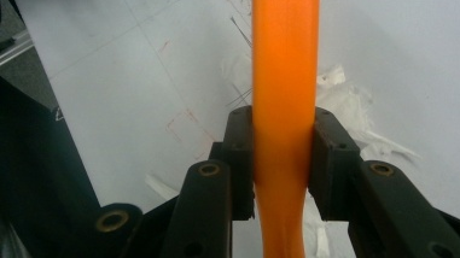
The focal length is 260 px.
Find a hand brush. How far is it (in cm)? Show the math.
Location: (285, 59)
Endpoints: (252, 113), (314, 113)
Span in the image = 314 - 252 = 62 px
True span ≈ 2.1 cm
Distance from the camera = focal length · true span / span in the image = 260 · 2.1 / 62 = 8.8 cm
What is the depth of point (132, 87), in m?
0.25
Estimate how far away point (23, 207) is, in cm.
27.9
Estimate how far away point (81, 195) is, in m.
0.29
